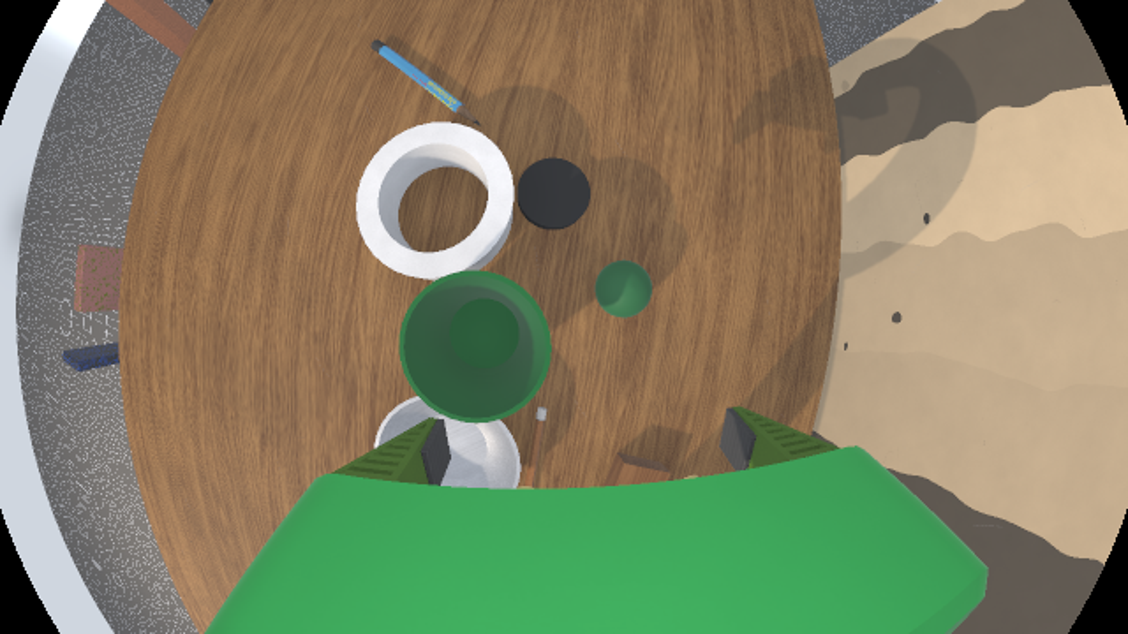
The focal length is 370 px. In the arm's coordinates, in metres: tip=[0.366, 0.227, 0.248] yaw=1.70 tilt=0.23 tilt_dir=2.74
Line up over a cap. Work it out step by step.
Cap: at (552, 194)
Where the gripper would land: (543, 356)
Gap right in the image ≈ 0.008 m
Gap up in the image ≈ 0.124 m
Image right, in the arm's axes = (cos(yaw), sin(yaw)) = (cos(1.70), sin(1.70)) = (-0.129, 0.992)
Image up, in the arm's axes = (-sin(yaw), cos(yaw)) = (-0.992, -0.129)
Move = gap right × image right + gap up × image up = 0.008 × (-0.129, 0.992) + 0.124 × (-0.992, -0.129) = (-0.124, -0.008) m
New position = tip + move = (0.366, 0.227) + (-0.124, -0.008) = (0.242, 0.219) m
Distance to move = √((-0.124)² + (-0.008)²) = 0.124 m
Lined up already (within 0.02 m)? 0.124 ≥ 0.02, so no
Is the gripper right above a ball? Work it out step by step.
Ball: at (623, 287)
Where the gripper would land: (543, 356)
Gap right in the image ≈ 0.052 m
Gap up in the image ≈ 0.052 m
Image right, in the arm's axes = (cos(yaw), sin(yaw)) = (cos(1.70), sin(1.70)) = (-0.129, 0.992)
Image up, in the arm's axes = (-sin(yaw), cos(yaw)) = (-0.992, -0.129)
Move = gap right × image right + gap up × image up = 0.052 × (-0.129, 0.992) + 0.052 × (-0.992, -0.129) = (-0.058, 0.045) m
New position = tip + move = (0.366, 0.227) + (-0.058, 0.045) = (0.308, 0.272) m
Distance to move = √((-0.058)² + 0.045²) = 0.073 m
Lined up (within 0.02 m)? 0.073 ≥ 0.02, so no
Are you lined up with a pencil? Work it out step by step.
Pencil: at (536, 446)
Where the gripper would land: (543, 356)
Gap right in the image ≈ -0.008 m
Gap up in the image ≈ -0.073 m
Image right, in the arm's axes = (cos(yaw), sin(yaw)) = (cos(1.70), sin(1.70)) = (-0.129, 0.992)
Image up, in the arm's axes = (-sin(yaw), cos(yaw)) = (-0.992, -0.129)
Move = gap right × image right + gap up × image up = -0.008 × (-0.129, 0.992) + (-0.073) × (-0.992, -0.129) = (0.073, 0.001) m
New position = tip + move = (0.366, 0.227) + (0.073, 0.001) = (0.439, 0.228) m
Distance to move = √(0.073² + 0.001²) = 0.073 m
Lined up (within 0.02 m)? 0.073 ≥ 0.02, so no
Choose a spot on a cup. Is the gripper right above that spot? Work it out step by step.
Cup: at (474, 346)
Where the gripper would land: (543, 356)
Gap right in the image ≈ -0.053 m
Gap up in the image ≈ 0.010 m
Image right, in the arm's axes = (cos(yaw), sin(yaw)) = (cos(1.70), sin(1.70)) = (-0.129, 0.992)
Image up, in the arm's axes = (-sin(yaw), cos(yaw)) = (-0.992, -0.129)
Move = gap right × image right + gap up × image up = -0.053 × (-0.129, 0.992) + 0.010 × (-0.992, -0.129) = (-0.003, -0.054) m
New position = tip + move = (0.366, 0.227) + (-0.003, -0.054) = (0.363, 0.173) m
Distance to move = √((-0.003)² + (-0.054)²) = 0.054 m
Lined up (within 0.02 m)? 0.054 ≥ 0.02, so no
